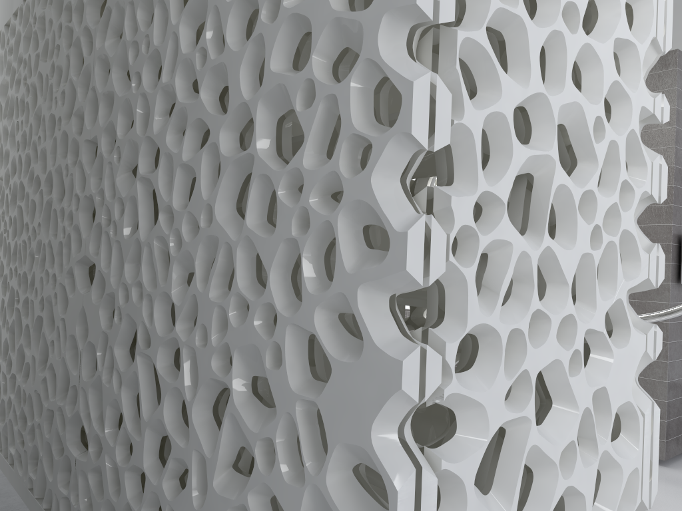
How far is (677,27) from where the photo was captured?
605 centimetres

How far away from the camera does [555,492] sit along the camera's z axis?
155 centimetres

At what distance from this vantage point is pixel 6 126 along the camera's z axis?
423 cm

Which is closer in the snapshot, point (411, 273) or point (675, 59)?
point (411, 273)

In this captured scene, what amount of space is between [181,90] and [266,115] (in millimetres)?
562

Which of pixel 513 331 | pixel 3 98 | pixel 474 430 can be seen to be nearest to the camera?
pixel 474 430

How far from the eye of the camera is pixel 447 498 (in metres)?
1.32

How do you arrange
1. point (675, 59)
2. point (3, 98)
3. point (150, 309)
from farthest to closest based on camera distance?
point (3, 98) → point (675, 59) → point (150, 309)

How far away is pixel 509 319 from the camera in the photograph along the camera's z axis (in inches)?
56.3

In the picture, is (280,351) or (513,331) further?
(280,351)

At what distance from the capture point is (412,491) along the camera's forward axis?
1.20 meters

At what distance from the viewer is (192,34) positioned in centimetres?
204

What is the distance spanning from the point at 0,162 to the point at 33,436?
211cm

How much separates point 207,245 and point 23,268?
2.33 metres

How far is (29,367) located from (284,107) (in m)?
2.77

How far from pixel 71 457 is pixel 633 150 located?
268 centimetres

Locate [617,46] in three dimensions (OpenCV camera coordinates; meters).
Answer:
(0.84, -0.64, 1.81)

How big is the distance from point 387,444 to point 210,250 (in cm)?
91

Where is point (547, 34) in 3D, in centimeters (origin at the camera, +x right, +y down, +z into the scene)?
(52, -56, 149)

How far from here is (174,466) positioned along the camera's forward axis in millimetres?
1966

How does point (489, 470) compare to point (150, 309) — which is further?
point (150, 309)

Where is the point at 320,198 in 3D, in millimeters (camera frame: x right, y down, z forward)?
(-49, -138, 1436)

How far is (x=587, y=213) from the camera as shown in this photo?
169 centimetres
